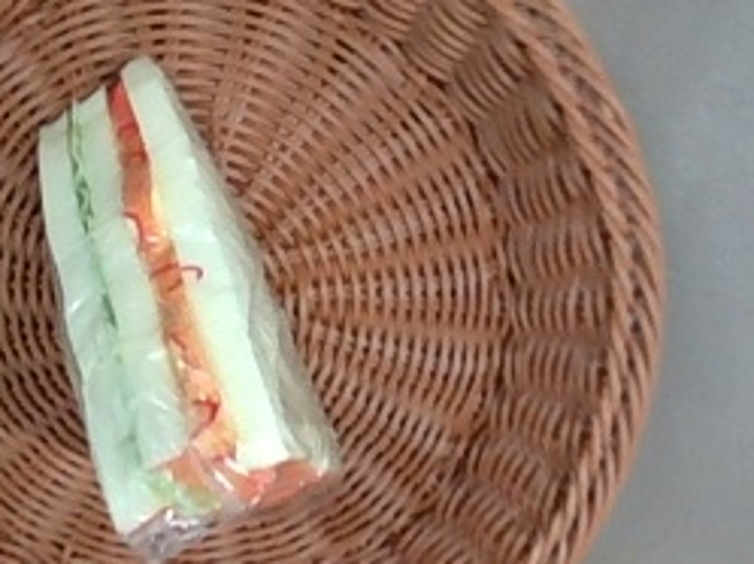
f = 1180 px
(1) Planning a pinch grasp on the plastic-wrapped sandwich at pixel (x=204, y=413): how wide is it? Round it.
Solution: I'd estimate 6 centimetres.
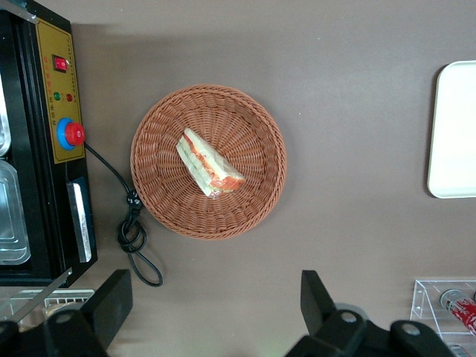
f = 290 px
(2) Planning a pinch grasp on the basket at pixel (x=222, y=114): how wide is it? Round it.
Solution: I'd estimate 29 centimetres.
